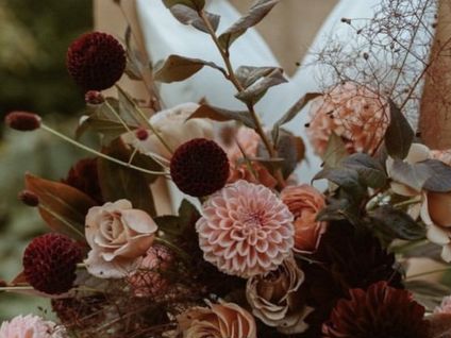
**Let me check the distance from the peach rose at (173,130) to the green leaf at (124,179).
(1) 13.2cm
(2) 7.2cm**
(2)

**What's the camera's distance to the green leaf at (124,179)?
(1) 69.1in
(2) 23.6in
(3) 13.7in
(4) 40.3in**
(1)

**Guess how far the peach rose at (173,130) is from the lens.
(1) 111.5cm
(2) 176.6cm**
(2)

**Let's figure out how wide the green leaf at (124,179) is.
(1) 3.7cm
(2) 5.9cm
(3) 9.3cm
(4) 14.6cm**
(2)

